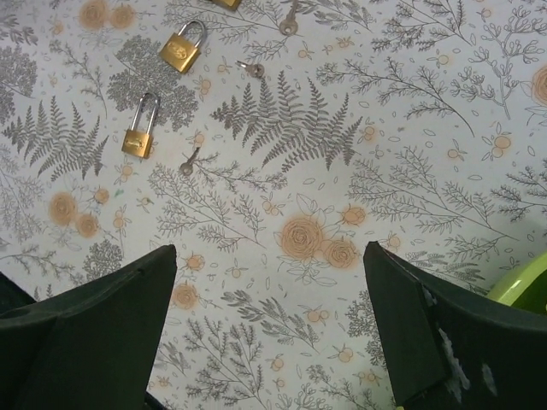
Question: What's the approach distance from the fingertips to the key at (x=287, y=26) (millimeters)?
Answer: 288 mm

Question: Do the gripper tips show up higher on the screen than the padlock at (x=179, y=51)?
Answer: no

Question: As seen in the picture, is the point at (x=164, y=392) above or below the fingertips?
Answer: below

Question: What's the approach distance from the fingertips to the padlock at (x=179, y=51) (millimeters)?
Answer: 281 mm

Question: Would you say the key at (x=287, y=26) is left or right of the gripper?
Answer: right

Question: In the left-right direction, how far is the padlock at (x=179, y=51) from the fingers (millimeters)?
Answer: left: 102 mm

